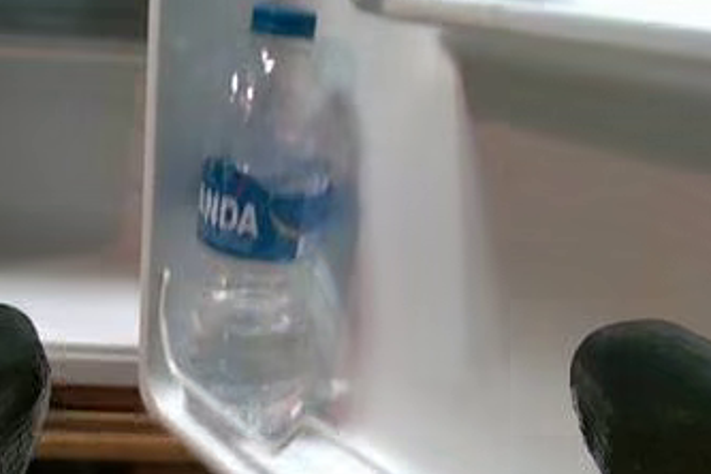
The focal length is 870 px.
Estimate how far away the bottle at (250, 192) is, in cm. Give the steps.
Physical size ≈ 17.8 cm
Endpoints: (250, 39), (250, 432)
Apparent size = 432 - 39 = 393 px
Distance = focal length * physical size / apparent size = 870 * 17.8 / 393 = 39.4 cm
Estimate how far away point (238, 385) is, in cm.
40.9
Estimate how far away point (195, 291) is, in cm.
40.6
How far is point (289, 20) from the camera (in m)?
0.35
